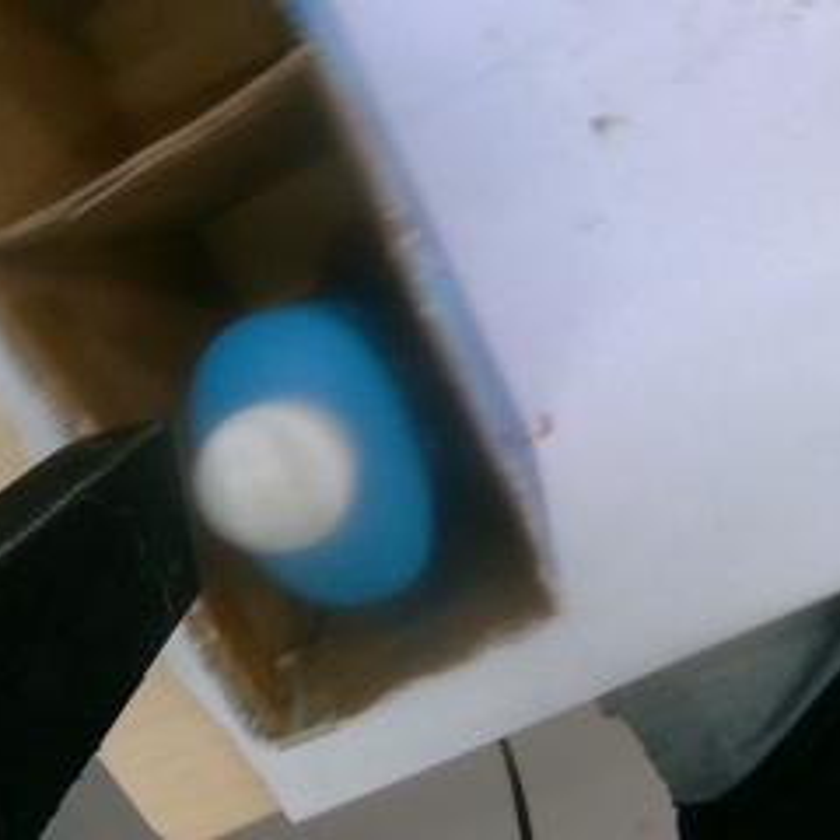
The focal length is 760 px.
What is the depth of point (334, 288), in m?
0.341
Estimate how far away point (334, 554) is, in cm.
18.9
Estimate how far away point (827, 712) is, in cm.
48.2
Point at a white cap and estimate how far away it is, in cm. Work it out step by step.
Position in the image: (274, 460)
Edge pixels: (274, 400), (274, 551)
Size in pixels = 551 - 400 = 151 px
Actual size ~ 3.3 cm
Depth = focal length * actual size / size in pixels = 760 * 3.3 / 151 = 16.6 cm
